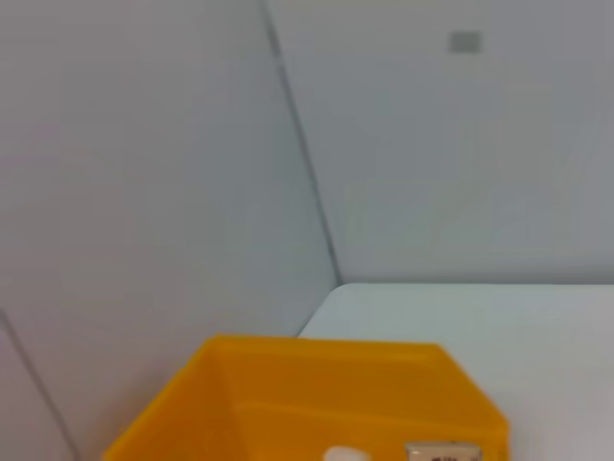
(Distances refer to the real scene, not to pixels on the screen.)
Q1. Measure the spot at column 56, row 36 to the spot at column 356, row 314, straight line.
A1. The distance is about 0.406 meters.

Q2. For this image, is the camera closer to the spot at column 64, row 31 or not, when compared with the spot at column 554, row 88? Return a boolean.
A2. true

Q3. From this vantage point, how far off is the spot at column 56, row 36?
A3. About 0.393 meters.

Q4. depth from camera for the spot at column 356, row 314
A4. I'd say 0.649 meters.

Q5. How far off is the spot at column 546, row 336 from whoever took this picture?
A5. Depth: 0.536 meters.

Q6. What's the depth to the spot at column 308, row 60?
A6. About 0.617 meters.

Q7. Estimate the distance from the camera to the spot at column 290, row 329.
A7. Estimated at 0.628 meters.

